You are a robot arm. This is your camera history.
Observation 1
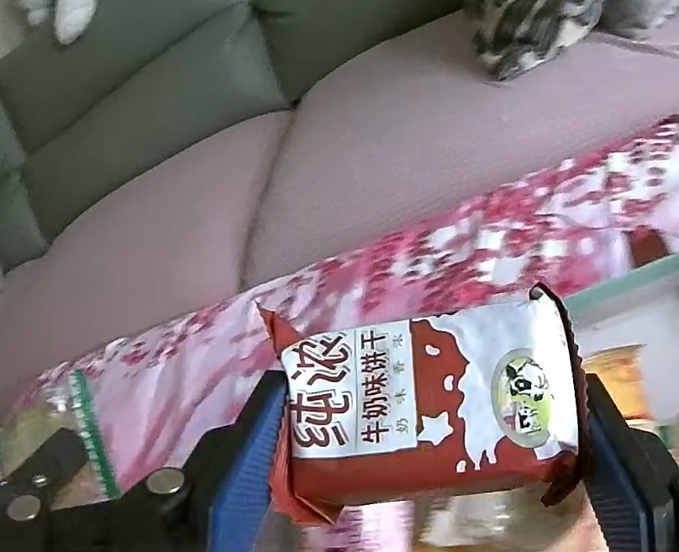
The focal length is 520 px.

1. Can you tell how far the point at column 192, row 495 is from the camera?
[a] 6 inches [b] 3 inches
b
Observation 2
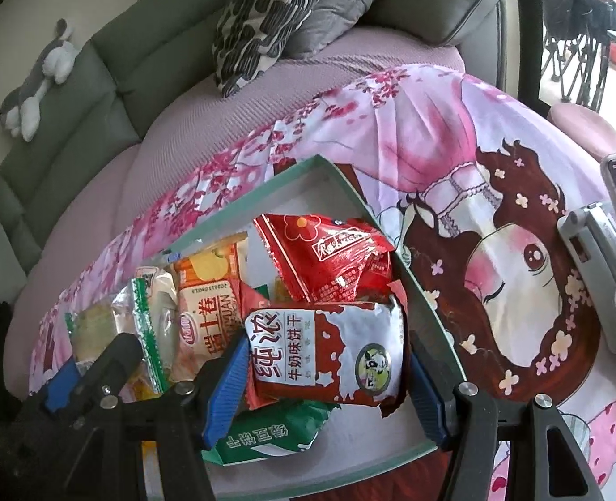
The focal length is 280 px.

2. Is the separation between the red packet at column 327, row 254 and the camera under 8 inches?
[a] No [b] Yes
b
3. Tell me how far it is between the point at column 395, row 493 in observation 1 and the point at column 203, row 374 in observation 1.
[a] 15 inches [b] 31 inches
a
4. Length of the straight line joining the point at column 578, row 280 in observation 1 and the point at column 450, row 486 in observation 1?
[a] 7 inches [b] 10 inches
b
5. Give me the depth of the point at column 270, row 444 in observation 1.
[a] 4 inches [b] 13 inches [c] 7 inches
a
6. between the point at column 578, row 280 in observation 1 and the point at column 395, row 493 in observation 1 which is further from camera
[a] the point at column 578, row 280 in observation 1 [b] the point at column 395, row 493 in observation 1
a
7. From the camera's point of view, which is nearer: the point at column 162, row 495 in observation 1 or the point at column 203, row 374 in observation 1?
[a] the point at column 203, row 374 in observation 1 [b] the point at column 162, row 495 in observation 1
b
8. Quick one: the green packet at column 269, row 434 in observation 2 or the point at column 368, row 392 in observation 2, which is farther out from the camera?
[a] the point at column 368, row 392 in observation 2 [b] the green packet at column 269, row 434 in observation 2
b
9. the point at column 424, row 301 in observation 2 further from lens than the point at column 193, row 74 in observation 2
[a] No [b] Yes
a
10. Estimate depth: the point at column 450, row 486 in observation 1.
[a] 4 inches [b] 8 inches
a
